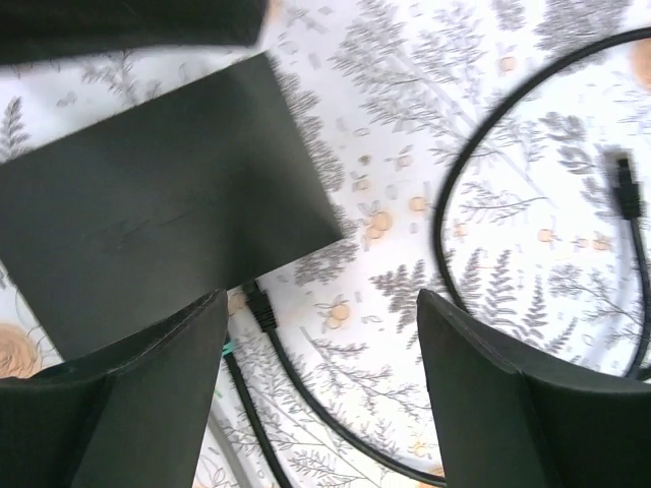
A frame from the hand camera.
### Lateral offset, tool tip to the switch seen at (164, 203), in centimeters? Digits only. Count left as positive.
7.8

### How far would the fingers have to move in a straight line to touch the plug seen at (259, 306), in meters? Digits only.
0.082

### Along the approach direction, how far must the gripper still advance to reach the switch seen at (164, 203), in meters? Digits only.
0.061

